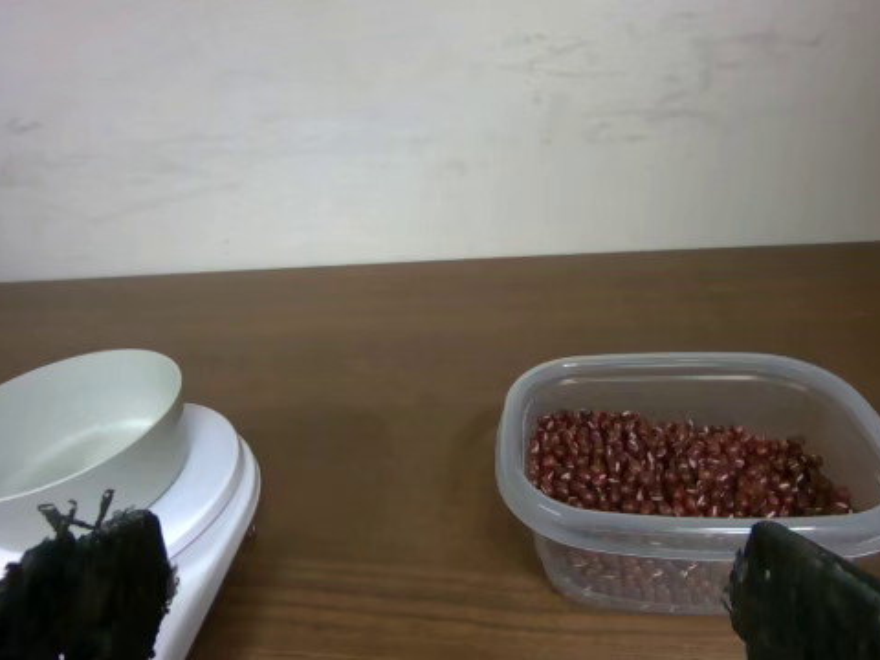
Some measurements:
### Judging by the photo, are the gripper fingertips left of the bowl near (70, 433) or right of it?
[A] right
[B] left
[A]

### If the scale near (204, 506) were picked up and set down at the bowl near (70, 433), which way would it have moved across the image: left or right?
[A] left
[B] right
[A]

